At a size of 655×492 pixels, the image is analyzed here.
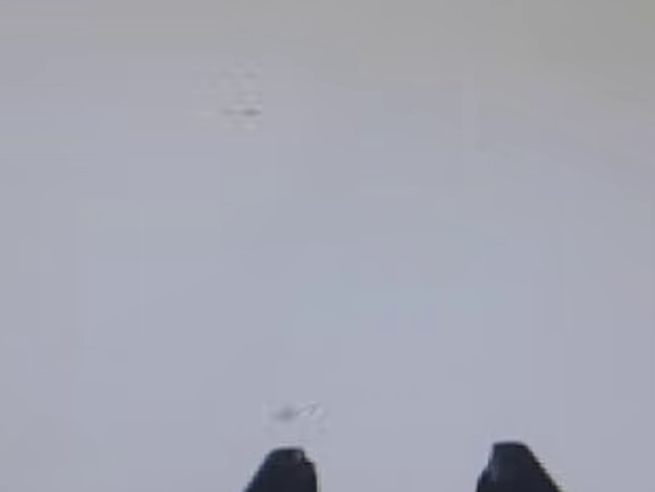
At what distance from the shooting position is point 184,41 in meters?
0.51

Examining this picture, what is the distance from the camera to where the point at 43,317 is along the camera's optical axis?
41.4 centimetres

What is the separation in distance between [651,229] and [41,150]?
0.27 metres

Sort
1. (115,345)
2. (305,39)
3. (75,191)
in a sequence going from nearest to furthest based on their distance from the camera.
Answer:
(115,345)
(75,191)
(305,39)

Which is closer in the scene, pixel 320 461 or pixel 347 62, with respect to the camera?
pixel 320 461

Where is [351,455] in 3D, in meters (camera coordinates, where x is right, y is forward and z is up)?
(0.009, 0.368, -0.075)

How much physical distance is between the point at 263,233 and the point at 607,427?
16.0cm

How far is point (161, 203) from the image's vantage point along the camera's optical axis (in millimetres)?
447

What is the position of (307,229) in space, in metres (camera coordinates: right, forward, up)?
(-0.008, 0.434, 0.007)

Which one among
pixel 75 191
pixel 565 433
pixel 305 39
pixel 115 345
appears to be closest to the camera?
pixel 565 433

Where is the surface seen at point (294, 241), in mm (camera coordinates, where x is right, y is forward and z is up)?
(-13, 430, 2)

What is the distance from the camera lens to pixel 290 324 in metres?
0.41

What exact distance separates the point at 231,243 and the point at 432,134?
105 millimetres

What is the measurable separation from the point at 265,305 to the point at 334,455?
7.2cm

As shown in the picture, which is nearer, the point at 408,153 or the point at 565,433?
the point at 565,433

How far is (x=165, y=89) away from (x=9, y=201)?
0.09 metres

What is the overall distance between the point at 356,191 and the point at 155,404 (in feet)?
0.41

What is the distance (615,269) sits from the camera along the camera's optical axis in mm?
412

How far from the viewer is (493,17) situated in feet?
1.68

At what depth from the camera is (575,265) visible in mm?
414

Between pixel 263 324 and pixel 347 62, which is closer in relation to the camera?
pixel 263 324

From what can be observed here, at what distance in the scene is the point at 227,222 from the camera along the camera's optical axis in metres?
0.44

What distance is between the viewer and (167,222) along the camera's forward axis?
44.1 centimetres
